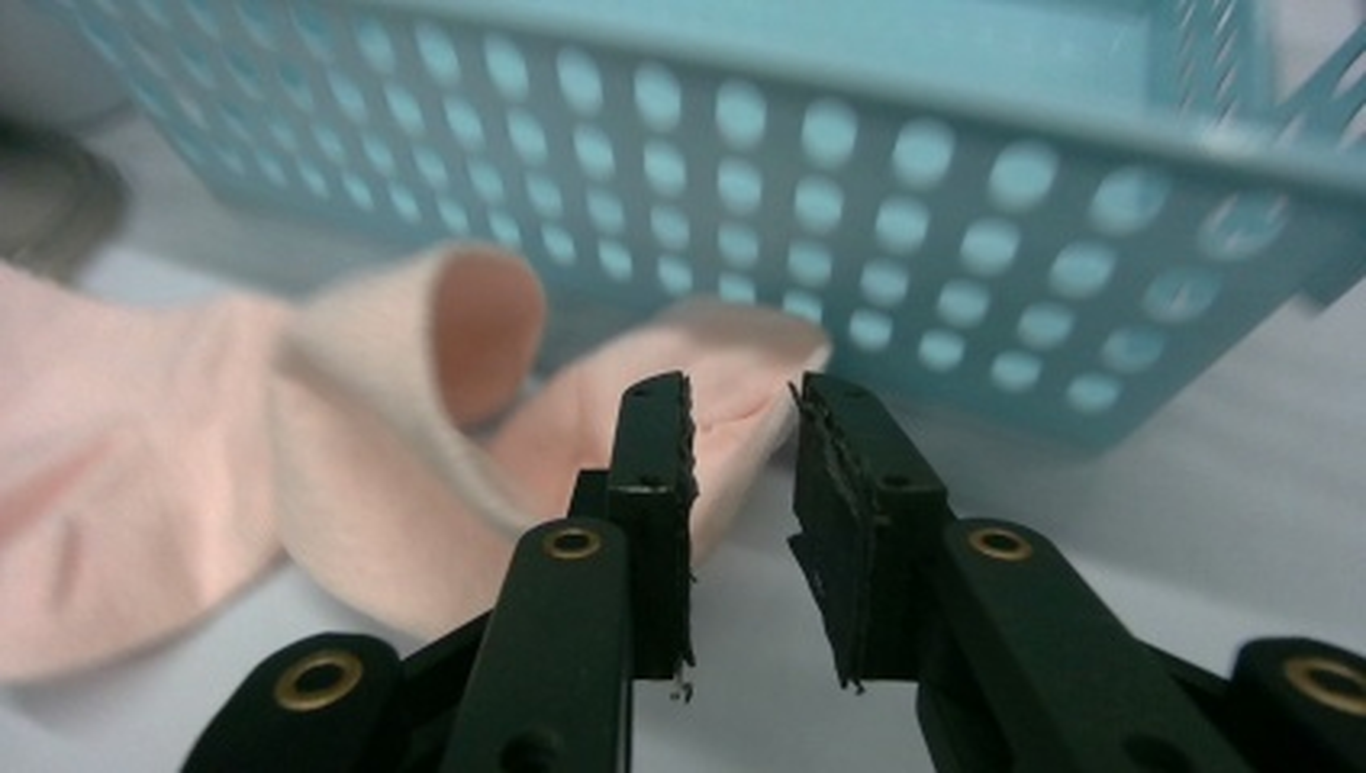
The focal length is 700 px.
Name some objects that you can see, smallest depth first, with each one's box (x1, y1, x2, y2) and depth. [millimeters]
- blue plastic basket: [61, 0, 1366, 444]; 108 mm
- pink cloth: [0, 248, 828, 680]; 165 mm

